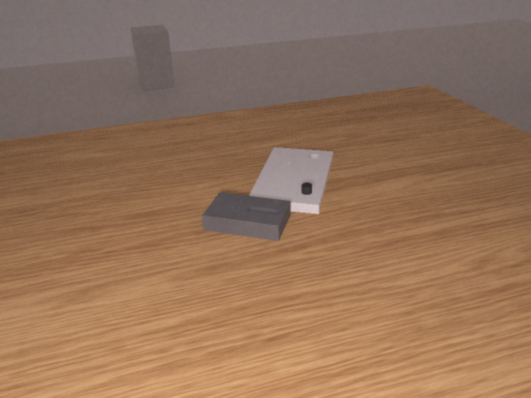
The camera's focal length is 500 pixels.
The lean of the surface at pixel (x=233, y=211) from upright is 87°.
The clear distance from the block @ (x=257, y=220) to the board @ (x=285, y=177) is 0.6 cm.
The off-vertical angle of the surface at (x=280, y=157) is 90°.
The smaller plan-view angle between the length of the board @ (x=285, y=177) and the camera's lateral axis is 77°.
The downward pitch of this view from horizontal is 30°.
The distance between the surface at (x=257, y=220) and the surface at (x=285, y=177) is 12.6 cm.
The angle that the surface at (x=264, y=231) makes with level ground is 90°.
